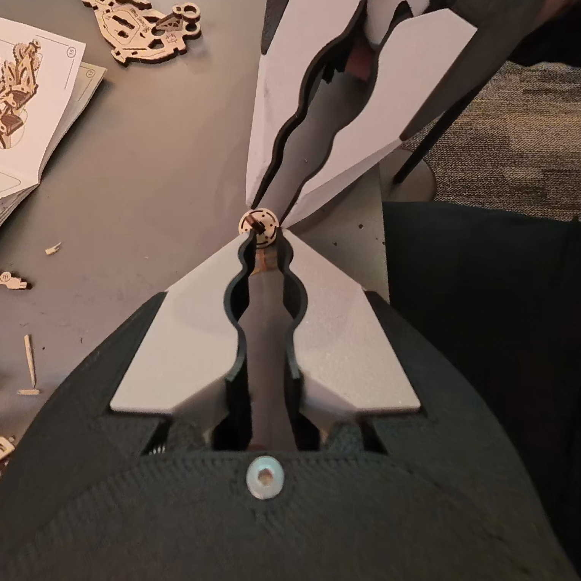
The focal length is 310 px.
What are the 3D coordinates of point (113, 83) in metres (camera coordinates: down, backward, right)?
(-0.140, -0.185, -0.119)

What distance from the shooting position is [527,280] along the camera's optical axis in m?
0.214

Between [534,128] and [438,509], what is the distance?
1.358 meters

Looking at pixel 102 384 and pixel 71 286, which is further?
pixel 71 286

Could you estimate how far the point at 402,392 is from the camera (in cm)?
7.0

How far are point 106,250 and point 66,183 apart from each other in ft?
0.172

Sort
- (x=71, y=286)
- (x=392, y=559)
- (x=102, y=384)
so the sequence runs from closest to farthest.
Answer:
(x=392, y=559), (x=102, y=384), (x=71, y=286)

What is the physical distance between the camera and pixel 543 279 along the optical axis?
213 millimetres

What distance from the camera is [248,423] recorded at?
0.160 metres

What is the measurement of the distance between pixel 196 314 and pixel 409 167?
2.920 feet

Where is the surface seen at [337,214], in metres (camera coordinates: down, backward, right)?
(-0.047, -0.183, 0.027)

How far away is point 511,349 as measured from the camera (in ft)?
0.643

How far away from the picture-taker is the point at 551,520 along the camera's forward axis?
17.6 cm

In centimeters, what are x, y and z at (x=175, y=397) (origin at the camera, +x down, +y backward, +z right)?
(2.2, -6.5, -2.5)

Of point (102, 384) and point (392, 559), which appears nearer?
point (392, 559)

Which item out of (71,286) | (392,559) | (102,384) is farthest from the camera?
(71,286)

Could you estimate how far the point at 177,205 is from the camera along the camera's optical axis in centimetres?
17.6

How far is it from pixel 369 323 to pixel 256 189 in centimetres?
8.6

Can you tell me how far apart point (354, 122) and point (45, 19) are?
0.246 meters

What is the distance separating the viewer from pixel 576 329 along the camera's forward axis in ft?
0.647

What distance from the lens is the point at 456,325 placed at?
20.3 cm
